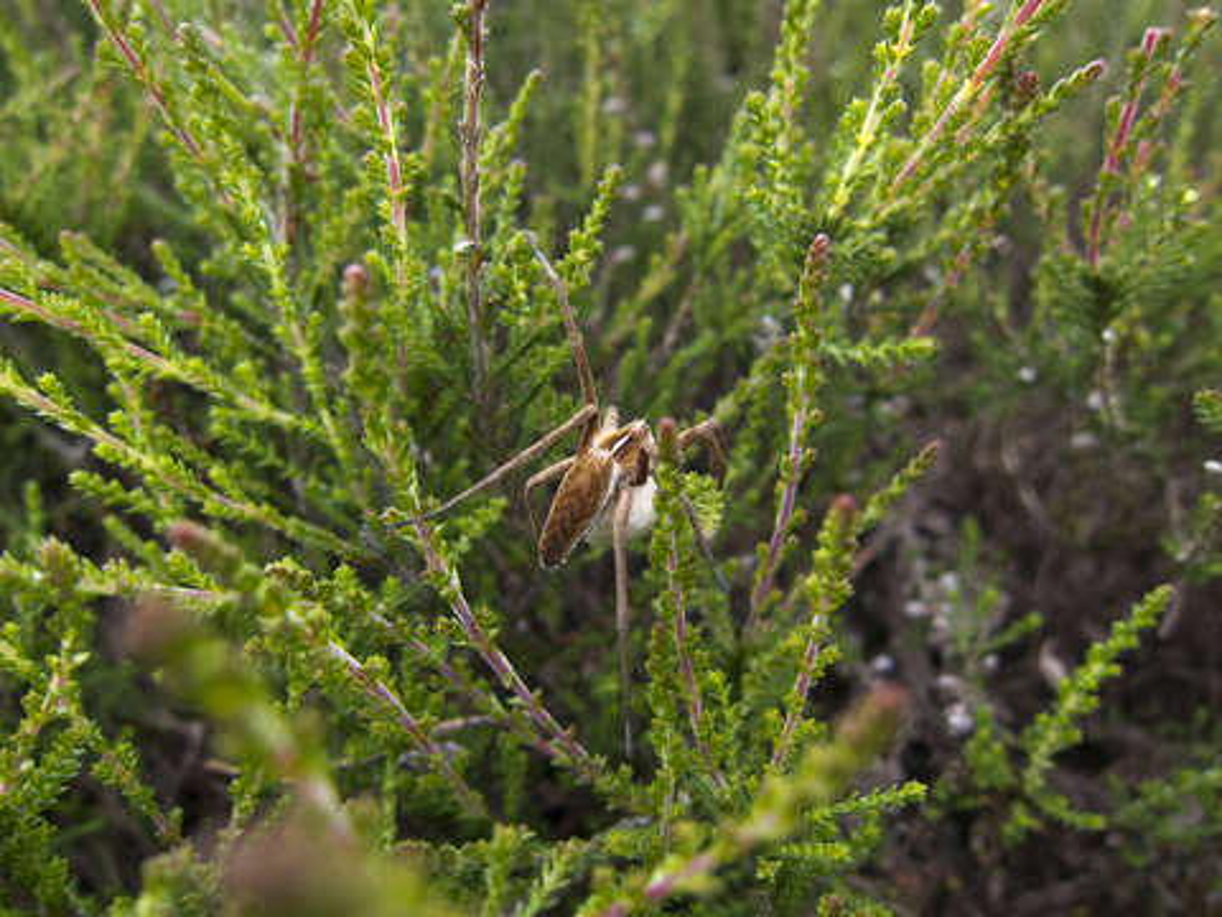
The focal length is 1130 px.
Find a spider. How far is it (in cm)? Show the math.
Pixel: (596, 482)
Endpoints: (525, 233), (627, 752)
Apparent size = sqrt((627 - 525)^2 + (752 - 233)^2) = 529 px
Real size: about 5.0 cm
Depth = focal length * real size / apparent size = 1130 * 5.0 / 529 = 10.7 cm
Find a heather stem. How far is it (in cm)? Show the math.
Pixel: (505, 663)
Endpoints: (413, 523), (591, 780)
Apparent size = sqrt((591 - 413)^2 + (780 - 523)^2) = 313 px
Real size: about 2.7 cm
Depth = focal length * real size / apparent size = 1130 * 2.7 / 313 = 9.7 cm
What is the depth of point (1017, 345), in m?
0.147
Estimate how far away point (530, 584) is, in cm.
13.0
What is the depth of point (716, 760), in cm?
9.6
